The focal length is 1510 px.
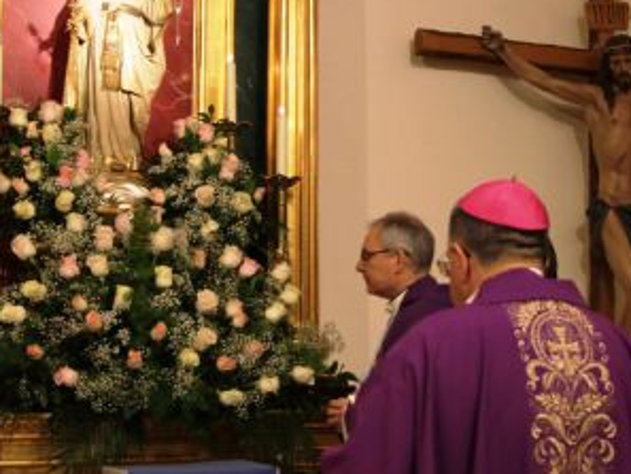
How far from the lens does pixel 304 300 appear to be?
267 inches

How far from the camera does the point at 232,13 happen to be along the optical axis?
7.03m

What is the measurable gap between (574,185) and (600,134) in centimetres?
34

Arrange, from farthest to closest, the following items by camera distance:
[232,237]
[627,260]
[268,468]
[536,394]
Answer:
[627,260], [232,237], [268,468], [536,394]

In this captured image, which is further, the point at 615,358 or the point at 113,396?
the point at 113,396

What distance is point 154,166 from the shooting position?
6.30 metres

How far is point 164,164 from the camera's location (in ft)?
20.3

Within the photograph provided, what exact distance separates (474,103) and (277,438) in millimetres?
2763

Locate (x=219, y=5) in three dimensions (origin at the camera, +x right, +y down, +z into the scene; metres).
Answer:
(-0.44, -1.08, 7.04)

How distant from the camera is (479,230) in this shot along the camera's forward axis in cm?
372

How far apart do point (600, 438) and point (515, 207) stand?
60 cm

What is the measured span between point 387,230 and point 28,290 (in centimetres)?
132

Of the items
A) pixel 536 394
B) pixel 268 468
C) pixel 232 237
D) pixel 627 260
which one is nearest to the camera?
pixel 536 394

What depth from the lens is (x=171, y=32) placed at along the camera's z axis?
6940mm

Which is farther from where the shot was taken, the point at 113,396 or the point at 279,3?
the point at 279,3

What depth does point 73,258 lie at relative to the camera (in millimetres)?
5509

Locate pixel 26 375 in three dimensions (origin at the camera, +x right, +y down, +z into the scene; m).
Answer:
(-1.03, 0.49, 5.40)

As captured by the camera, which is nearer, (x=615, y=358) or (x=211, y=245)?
(x=615, y=358)

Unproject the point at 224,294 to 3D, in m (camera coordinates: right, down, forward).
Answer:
(-0.35, 0.22, 5.75)

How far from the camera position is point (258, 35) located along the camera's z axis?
713 centimetres

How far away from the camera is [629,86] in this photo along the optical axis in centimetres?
804

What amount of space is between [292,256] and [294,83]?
0.80 m

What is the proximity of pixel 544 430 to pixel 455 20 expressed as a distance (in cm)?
464
